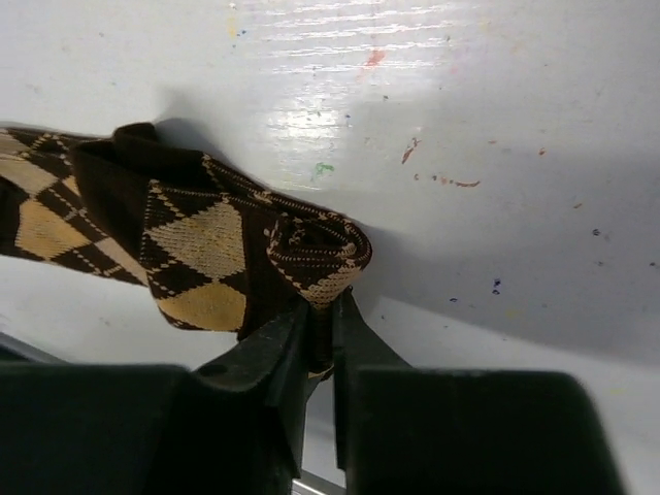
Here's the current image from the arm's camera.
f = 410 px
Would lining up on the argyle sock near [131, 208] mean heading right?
No.
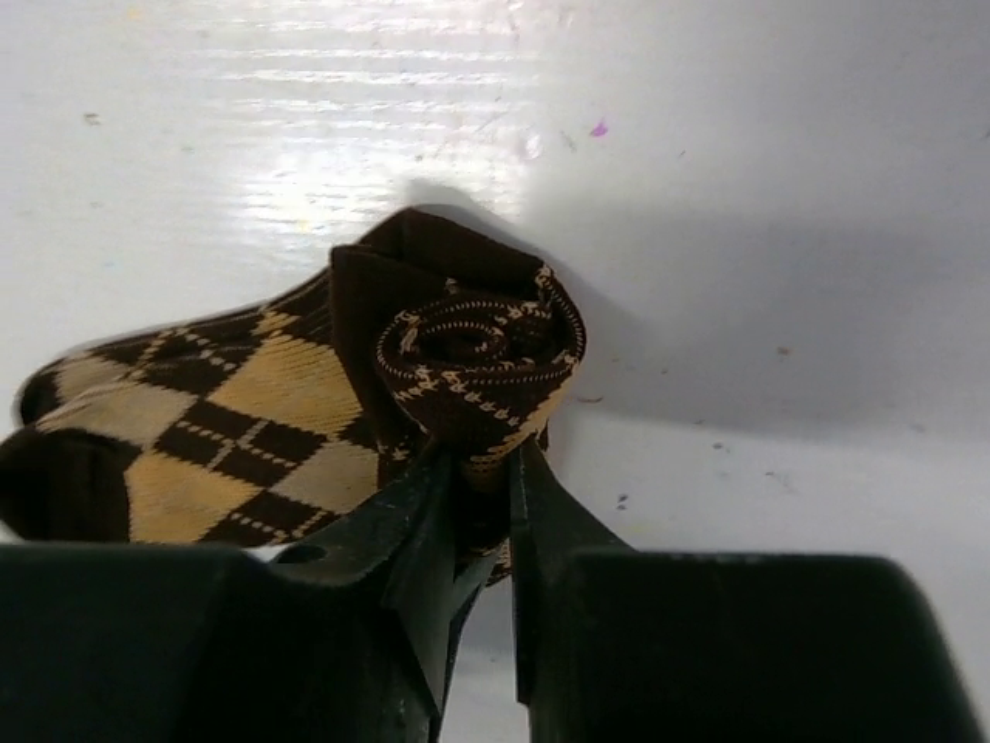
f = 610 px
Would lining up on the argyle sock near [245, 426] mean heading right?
No.
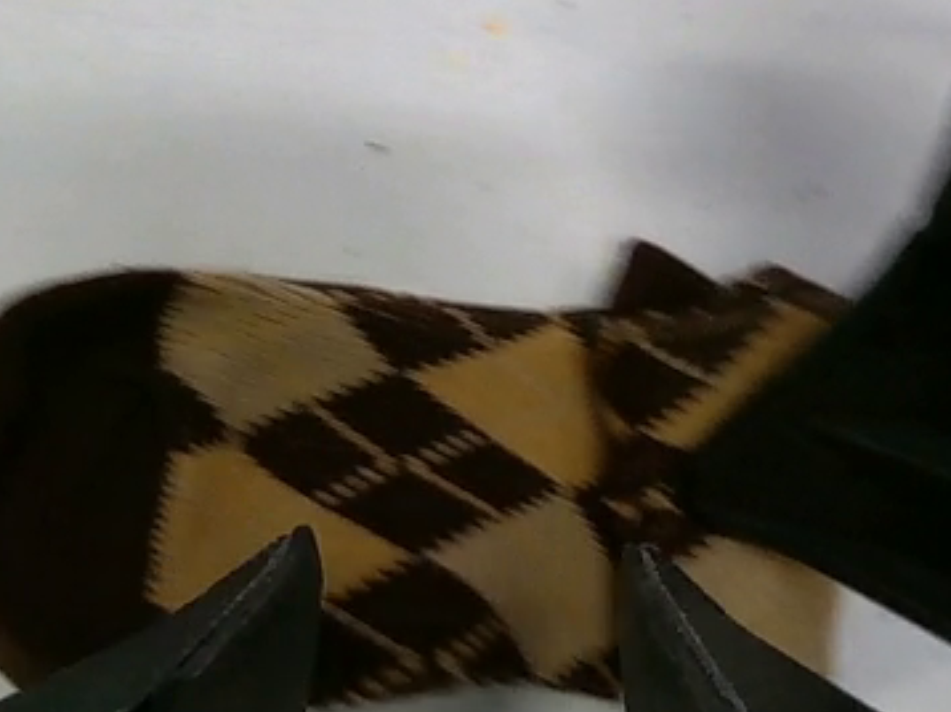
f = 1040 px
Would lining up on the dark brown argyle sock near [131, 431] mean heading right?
No.
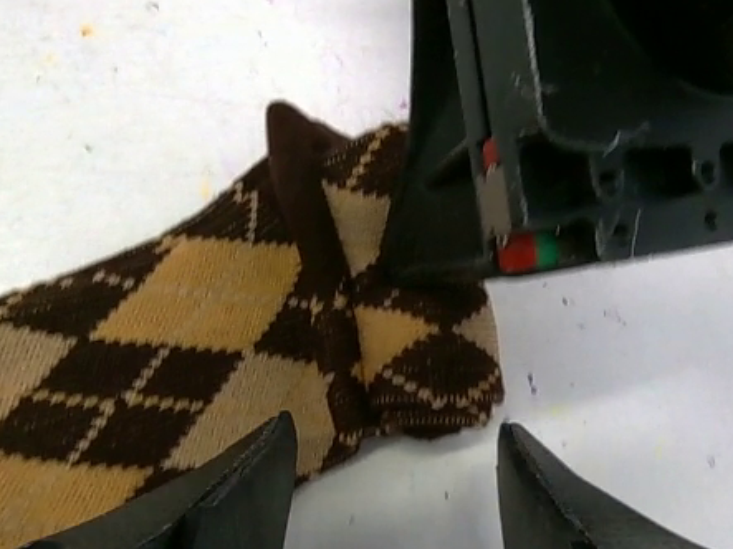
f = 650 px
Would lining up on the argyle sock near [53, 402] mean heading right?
No.
